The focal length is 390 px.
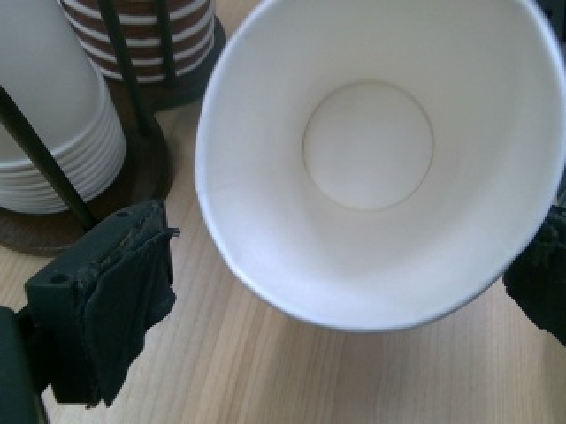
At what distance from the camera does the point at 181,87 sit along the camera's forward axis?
247 millimetres

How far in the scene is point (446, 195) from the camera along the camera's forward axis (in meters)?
0.100

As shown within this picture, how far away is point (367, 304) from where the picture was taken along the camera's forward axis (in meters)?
0.086

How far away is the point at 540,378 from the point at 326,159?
0.193 meters

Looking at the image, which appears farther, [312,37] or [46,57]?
[46,57]

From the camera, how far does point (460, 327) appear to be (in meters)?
0.214

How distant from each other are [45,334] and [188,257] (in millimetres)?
148

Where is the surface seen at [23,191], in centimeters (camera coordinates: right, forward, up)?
(-11.8, 17.8, 0.9)

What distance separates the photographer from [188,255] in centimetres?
21.2

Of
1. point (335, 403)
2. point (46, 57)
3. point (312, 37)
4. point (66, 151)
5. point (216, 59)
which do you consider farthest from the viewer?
point (216, 59)

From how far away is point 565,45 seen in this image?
0.398 ft

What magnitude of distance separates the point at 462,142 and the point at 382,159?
24 millimetres

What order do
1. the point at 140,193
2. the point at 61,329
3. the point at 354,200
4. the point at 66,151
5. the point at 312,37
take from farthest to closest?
1. the point at 140,193
2. the point at 66,151
3. the point at 354,200
4. the point at 312,37
5. the point at 61,329

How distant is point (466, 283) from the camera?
0.258 ft

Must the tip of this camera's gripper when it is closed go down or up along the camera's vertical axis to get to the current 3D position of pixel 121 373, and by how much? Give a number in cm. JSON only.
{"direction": "down", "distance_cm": 2.9}

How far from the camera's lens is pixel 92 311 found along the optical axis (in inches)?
2.60

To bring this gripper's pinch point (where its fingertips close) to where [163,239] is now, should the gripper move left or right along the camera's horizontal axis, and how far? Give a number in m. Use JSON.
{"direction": "left", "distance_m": 0.041}

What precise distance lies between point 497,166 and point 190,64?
20.7cm

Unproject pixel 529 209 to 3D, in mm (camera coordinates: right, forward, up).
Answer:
(49, 74, 1)

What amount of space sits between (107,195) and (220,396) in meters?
0.119

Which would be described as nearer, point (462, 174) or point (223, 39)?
point (462, 174)

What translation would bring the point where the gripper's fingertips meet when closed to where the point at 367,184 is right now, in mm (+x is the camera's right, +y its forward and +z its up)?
(11, 6, 10)

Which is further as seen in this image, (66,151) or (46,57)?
(66,151)

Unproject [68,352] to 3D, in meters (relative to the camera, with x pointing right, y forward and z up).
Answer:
(-0.036, 0.066, -0.024)

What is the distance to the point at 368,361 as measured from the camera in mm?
200

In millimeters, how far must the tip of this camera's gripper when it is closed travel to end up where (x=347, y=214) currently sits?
6

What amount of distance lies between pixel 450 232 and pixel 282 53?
0.060 meters
